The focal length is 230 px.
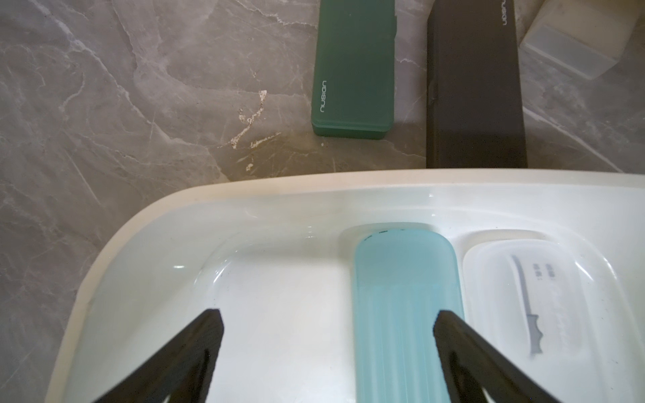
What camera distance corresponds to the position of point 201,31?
23.0 centimetres

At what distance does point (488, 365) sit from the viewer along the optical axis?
6.6cm

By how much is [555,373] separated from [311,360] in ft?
0.547

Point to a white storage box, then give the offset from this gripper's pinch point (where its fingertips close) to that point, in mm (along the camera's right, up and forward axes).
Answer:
[280,182], offset (-23, 56, 19)

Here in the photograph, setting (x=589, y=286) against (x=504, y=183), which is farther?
(x=589, y=286)

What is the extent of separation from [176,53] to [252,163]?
13.7cm

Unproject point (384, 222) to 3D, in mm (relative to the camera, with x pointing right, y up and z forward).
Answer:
(44, -18, 166)

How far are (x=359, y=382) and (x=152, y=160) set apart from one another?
24.3cm

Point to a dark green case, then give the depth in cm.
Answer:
(354,66), 19.4 cm

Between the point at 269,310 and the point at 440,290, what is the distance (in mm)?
128

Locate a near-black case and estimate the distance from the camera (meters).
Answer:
(475,87), 0.188 meters

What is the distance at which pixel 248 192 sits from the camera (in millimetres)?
113

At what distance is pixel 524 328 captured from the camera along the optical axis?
157mm

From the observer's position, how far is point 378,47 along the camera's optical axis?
0.197 meters

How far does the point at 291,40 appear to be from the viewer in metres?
0.228

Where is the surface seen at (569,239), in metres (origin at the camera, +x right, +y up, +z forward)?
(0.187, -0.032, 0.172)

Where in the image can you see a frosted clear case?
[524, 296]

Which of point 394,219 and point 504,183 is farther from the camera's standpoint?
point 394,219

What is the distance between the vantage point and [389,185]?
11.2 cm

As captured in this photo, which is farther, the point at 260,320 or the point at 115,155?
the point at 115,155

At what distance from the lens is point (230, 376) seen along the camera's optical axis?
0.168 meters
